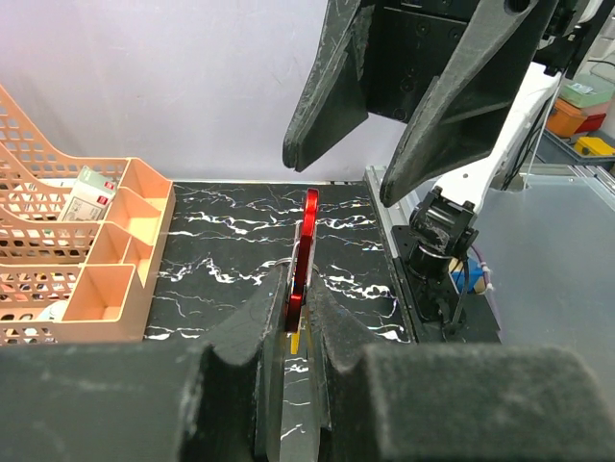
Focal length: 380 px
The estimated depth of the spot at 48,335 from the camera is 420 millimeters.
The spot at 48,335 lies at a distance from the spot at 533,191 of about 899 millimeters.
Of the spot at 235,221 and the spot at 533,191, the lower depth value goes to the spot at 235,221.
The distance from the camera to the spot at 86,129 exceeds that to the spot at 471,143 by 540 millimeters.
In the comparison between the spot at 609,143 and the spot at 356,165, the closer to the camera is the spot at 356,165.
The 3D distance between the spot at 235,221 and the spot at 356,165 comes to 291 millimeters.
